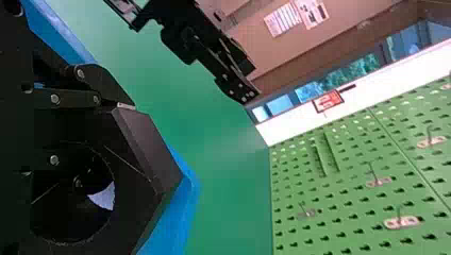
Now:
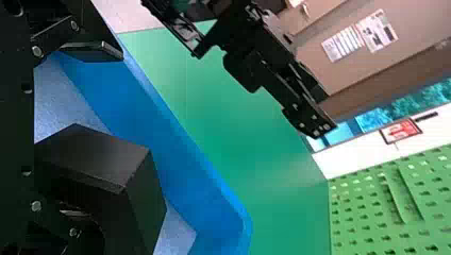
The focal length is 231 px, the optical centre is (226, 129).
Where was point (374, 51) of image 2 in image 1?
[310, 28]
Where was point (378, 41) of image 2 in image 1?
[313, 19]
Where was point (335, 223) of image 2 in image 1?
[275, 183]
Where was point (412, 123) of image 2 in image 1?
[337, 94]
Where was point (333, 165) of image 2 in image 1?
[275, 133]
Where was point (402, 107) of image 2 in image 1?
[334, 81]
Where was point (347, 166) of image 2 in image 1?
[285, 133]
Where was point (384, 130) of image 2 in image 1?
[316, 100]
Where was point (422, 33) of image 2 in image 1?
[348, 13]
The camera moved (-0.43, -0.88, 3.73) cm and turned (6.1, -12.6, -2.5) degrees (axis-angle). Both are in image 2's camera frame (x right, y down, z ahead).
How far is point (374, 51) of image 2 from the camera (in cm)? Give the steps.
Match in image 1: (310, 28)
Lens distortion: small
Without the rotation = (310, 28) rotated by (-6.1, 12.6, 2.5) degrees = (373, 52)
Disparity in x = 373 - 374 = -1 px, too small to triangulate
Depth ≈ 208.8 cm
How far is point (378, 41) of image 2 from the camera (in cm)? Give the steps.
Match in image 1: (313, 19)
Lens distortion: small
Without the rotation = (313, 19) rotated by (-6.1, 12.6, 2.5) degrees = (376, 42)
Disparity in x = 376 - 378 = -2 px, too small to triangulate
Depth ≈ 204.7 cm
